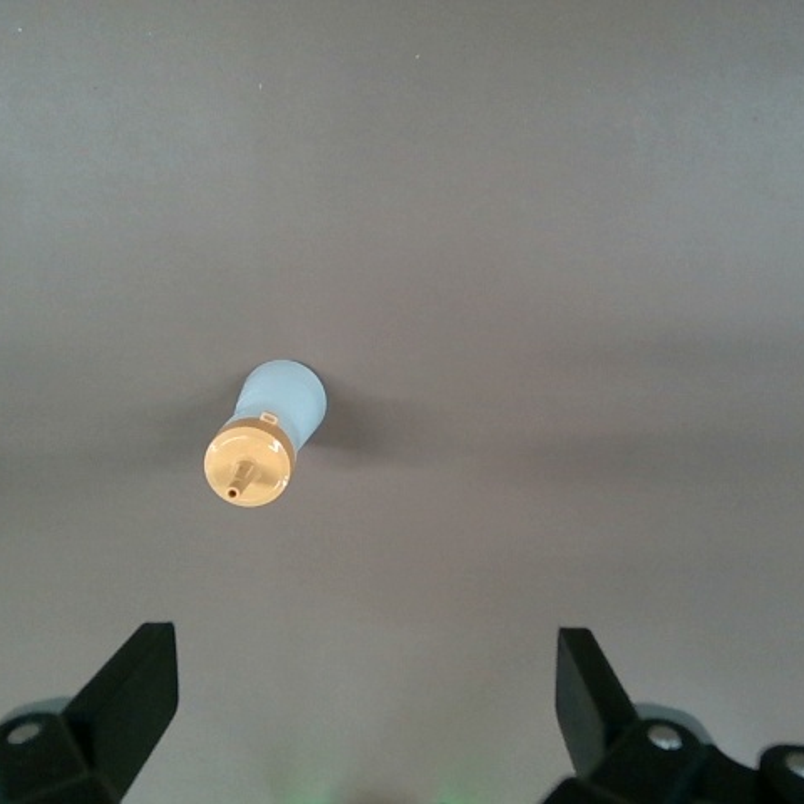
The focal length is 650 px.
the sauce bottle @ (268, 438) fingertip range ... 24.6 centimeters
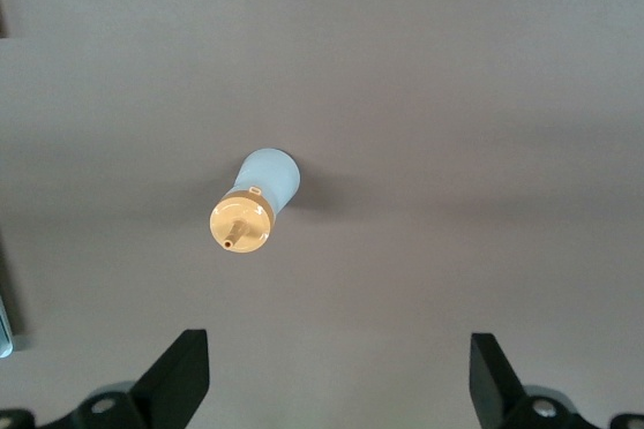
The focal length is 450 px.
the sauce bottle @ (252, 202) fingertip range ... 24.6 centimeters
